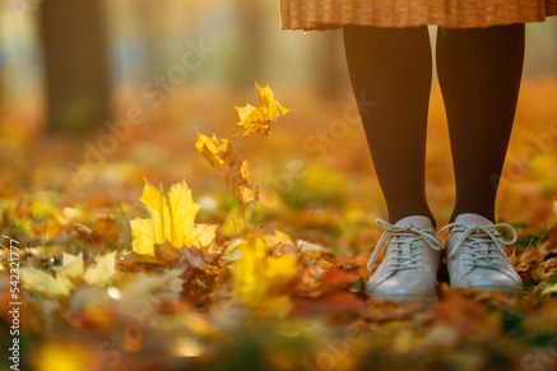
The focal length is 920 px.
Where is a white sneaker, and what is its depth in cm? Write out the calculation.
Position in the image: (405, 261)
Edge pixels: (399, 302), (416, 216)
Apparent size = √((416 − 399)² + (302 − 216)²) = 88 px
Physical size ≈ 11.8 cm
Depth = focal length × physical size ÷ apparent size = 920 × 11.8 ÷ 88 = 123.4 cm
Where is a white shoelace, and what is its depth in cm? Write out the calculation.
Position in the image: (479, 240)
Edge pixels: (436, 233), (514, 242)
Apparent size = √((514 − 436)² + (242 − 233)²) = 79 px
Physical size ≈ 10.5 cm
Depth = focal length × physical size ÷ apparent size = 920 × 10.5 ÷ 79 = 122.3 cm
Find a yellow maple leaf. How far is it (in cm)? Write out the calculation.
Position in the image: (170, 221)
Edge pixels: (130, 222), (214, 225)
Apparent size = √((214 − 130)² + (225 − 222)²) = 84 px
Physical size ≈ 11.1 cm
Depth = focal length × physical size ÷ apparent size = 920 × 11.1 ÷ 84 = 121.6 cm
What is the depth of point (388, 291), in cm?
117.6
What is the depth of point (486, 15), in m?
1.177
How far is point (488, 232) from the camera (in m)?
1.236
